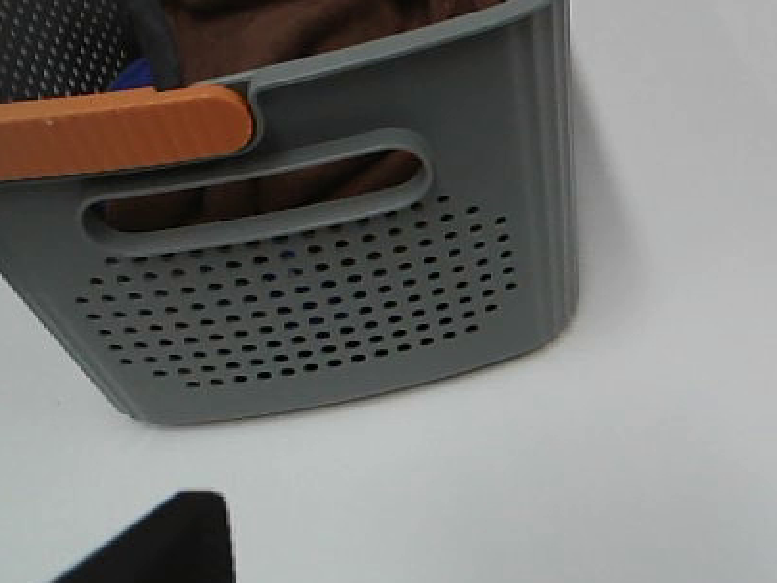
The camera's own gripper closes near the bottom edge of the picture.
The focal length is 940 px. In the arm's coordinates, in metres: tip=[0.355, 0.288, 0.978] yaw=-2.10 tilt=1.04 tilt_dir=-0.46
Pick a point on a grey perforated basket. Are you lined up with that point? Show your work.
Grey perforated basket: at (344, 300)
Spot straight below the gripper: below the picture
Gap right in the picture ≈ -0.092 m
Gap up in the picture ≈ 0.194 m
Picture right, in the arm's axes = (cos(yaw), sin(yaw)) = (cos(-2.10), sin(-2.10)) = (-0.505, -0.863)
Picture up, in the arm's axes = (-sin(yaw), cos(yaw)) = (0.863, -0.505)
Move = gap right × picture right + gap up × picture up = -0.092 × (-0.505, -0.863) + 0.194 × (0.863, -0.505) = (0.214, -0.019) m
Target = tip + move = (0.355, 0.288) + (0.214, -0.019) = (0.569, 0.269) m
Length of the move = √(0.214² + (-0.019)²) = 0.215 m
Lined up (within 0.02 m)? 0.215 ≥ 0.02, so no
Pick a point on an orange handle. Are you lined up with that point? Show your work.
Orange handle: at (83, 131)
Spot straight below the gripper: below the picture
Gap right in the picture ≈ -0.144 m
Gap up in the picture ≈ 0.175 m
Picture right, in the arm's axes = (cos(yaw), sin(yaw)) = (cos(-2.10), sin(-2.10)) = (-0.505, -0.863)
Picture up, in the arm's axes = (-sin(yaw), cos(yaw)) = (0.863, -0.505)
Move = gap right × picture right + gap up × picture up = -0.144 × (-0.505, -0.863) + 0.175 × (0.863, -0.505) = (0.224, 0.036) m
Target = tip + move = (0.355, 0.288) + (0.224, 0.036) = (0.579, 0.324) m
Length of the move = √(0.224² + 0.036²) = 0.227 m
Lined up (within 0.02 m)? 0.227 ≥ 0.02, so no
